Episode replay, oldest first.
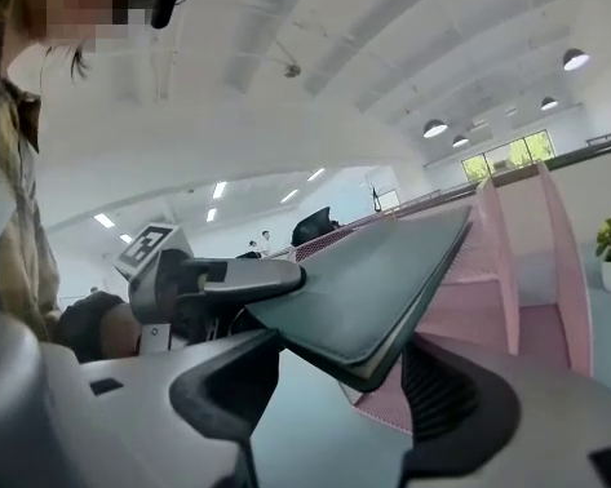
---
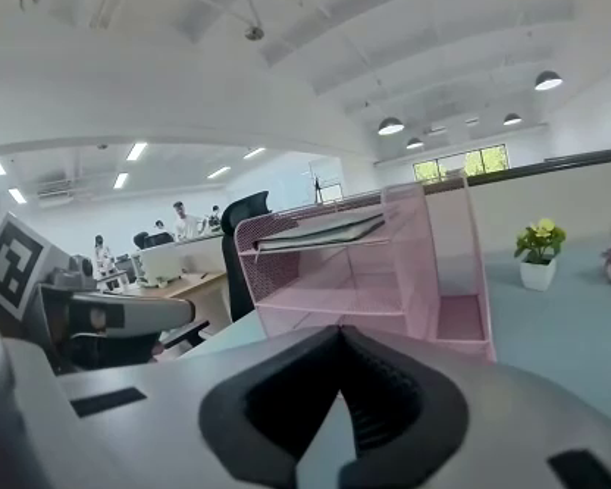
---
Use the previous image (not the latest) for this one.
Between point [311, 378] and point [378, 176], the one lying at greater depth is point [378, 176].
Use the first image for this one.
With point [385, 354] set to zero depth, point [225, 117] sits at 2.4 metres.
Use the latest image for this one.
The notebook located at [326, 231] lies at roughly 0.2 metres from the camera.
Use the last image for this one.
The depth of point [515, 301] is 0.3 metres.
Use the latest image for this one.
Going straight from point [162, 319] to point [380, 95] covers 5.6 metres.
